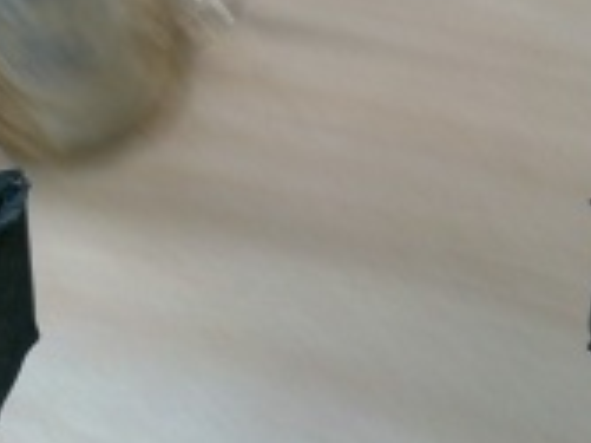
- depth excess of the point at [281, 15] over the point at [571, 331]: 82mm
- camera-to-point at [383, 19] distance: 261mm
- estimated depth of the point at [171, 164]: 229mm
